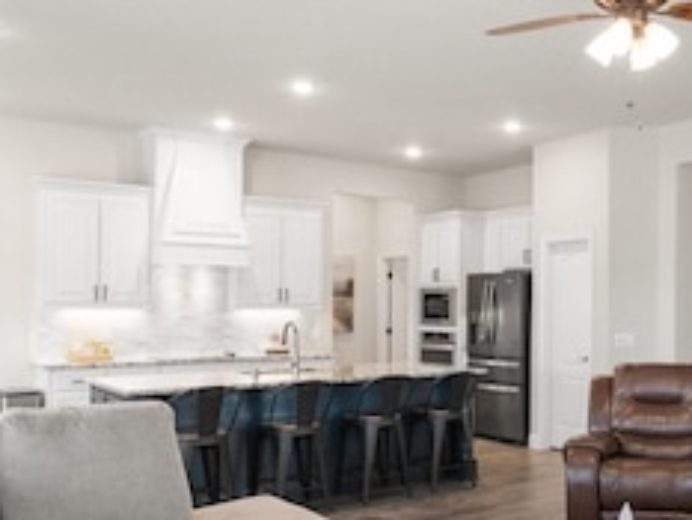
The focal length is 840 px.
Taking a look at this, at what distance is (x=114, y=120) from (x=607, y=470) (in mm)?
5388

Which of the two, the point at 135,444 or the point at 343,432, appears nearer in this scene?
the point at 135,444

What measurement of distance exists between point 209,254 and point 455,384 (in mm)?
2969

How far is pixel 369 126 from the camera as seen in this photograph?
7.55m

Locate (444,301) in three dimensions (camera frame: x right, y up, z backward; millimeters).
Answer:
(1092, -453, -8986)

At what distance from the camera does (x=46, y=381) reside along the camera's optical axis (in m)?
7.47

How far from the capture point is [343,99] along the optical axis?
664cm

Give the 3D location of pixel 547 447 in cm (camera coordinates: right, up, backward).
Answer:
(193, -179, -769)

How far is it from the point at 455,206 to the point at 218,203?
10.1 feet

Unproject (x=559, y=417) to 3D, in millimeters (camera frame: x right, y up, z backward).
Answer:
(2037, -1499, -7651)

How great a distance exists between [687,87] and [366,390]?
10.4 feet

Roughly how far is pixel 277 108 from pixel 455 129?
5.02ft

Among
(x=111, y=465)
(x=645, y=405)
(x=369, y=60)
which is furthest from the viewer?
(x=369, y=60)

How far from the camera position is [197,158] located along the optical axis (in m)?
8.16

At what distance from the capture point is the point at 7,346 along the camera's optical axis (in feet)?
25.8

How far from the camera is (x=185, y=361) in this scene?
7985 mm

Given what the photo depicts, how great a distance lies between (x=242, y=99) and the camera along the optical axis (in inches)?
269

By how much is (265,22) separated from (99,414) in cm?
247

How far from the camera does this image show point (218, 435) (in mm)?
5435

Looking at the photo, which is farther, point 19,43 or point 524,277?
point 524,277

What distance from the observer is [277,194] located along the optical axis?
9019 mm

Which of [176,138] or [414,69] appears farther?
[176,138]

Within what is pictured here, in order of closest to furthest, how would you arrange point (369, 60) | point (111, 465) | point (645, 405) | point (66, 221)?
1. point (111, 465)
2. point (645, 405)
3. point (369, 60)
4. point (66, 221)
